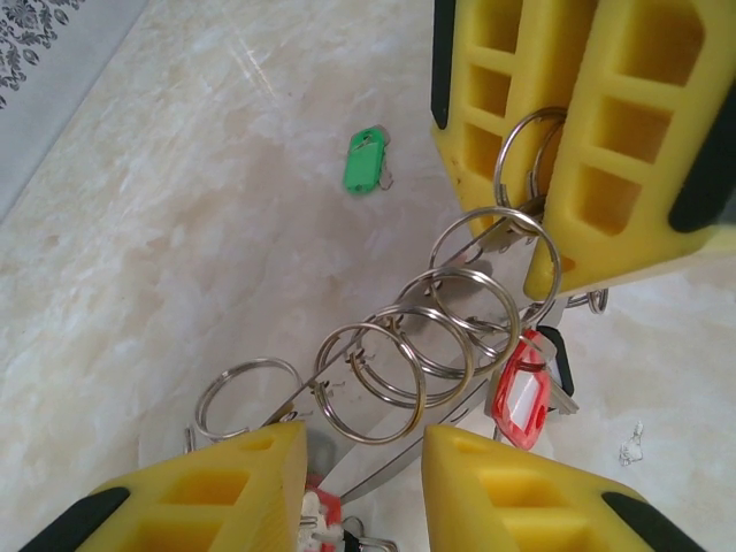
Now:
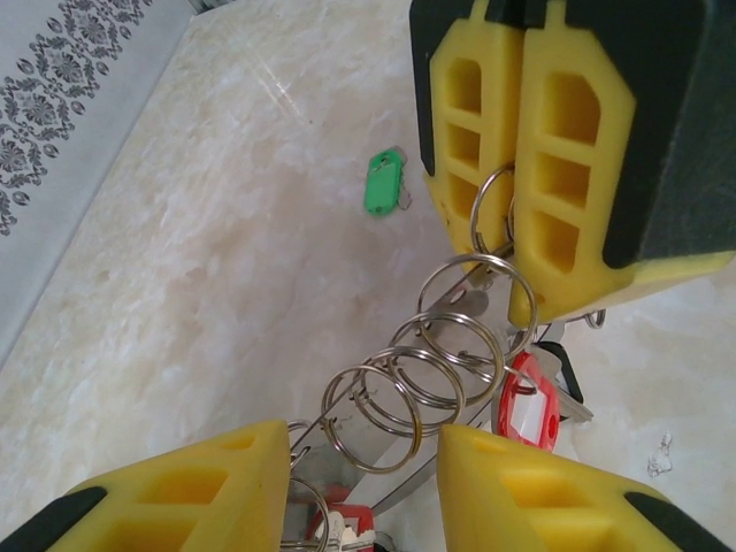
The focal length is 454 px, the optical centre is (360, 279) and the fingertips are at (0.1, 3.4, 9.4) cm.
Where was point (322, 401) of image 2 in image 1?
[315, 361]
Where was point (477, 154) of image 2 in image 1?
[505, 100]
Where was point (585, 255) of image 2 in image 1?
[644, 216]
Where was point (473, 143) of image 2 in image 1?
[500, 88]
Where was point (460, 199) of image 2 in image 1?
[475, 154]
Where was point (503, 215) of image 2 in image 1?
[527, 171]
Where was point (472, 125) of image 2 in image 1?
[501, 66]
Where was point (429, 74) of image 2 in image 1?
[454, 9]
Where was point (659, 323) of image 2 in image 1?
[637, 316]
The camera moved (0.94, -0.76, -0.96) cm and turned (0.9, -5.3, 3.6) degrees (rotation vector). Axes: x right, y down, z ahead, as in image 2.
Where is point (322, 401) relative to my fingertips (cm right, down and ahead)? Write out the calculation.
Match in image 1: (315, 361)
Lens distortion: small
Corrected for the turn = (315, 361) rotated by (-0.9, 5.3, -3.6) degrees = (362, 369)
Parallax in x = 362 − 322 = 40 px
Pixels from centre = 362 − 360 = 2 px
Depth = (focal length × move right − pixels from centre × move ahead) / parallax = (454 × 0.94 − 2 × (-0.96)) / 40 = (426.76 − (-1.92)) / 40 = 428.68 / 40 = 10.7 cm
Right of the camera = (x − centre x) × depth / focal length = (322 − 360) × 10.7 / 454 = -0.9 cm
Down from the camera = (y − centre y) × depth / focal length = (401 − 279) × 10.7 / 454 = 2.9 cm
Offset = (right, down, depth) − fingertips = (-0.9, 2.9, 10.7) − (0.1, 3.4, 9.4) = (-1.0, -0.5, 1.3) cm
Between the fingers? maybe
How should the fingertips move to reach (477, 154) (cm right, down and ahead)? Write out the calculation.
Match in image 1: (505, 100)
Lens distortion: small
Corrected for the turn = (505, 100) rotated by (-0.9, 5.3, -3.6) degrees = (540, 92)
Parallax in x = 540 − 477 = 63 px
Pixels from centre = 540 − 360 = 180 px
Depth = (focal length × move right − pixels from centre × move ahead) / parallax = (454 × 0.94 − 180 × (-0.96)) / 63 = (426.76 − (-172.8)) / 63 = 599.56 / 63 = 9.5 cm
Right of the camera = (x − centre x) × depth / focal length = (477 − 360) × 9.5 / 454 = 2.4 cm
Down from the camera = (y − centre y) × depth / focal length = (154 − 279) × 9.5 / 454 = -2.6 cm
Offset = (right, down, depth) − fingertips = (2.4, -2.6, 9.5) − (0.1, 3.4, 9.4) = (2.3, -6.0, 0.1) cm
Between the fingers? no
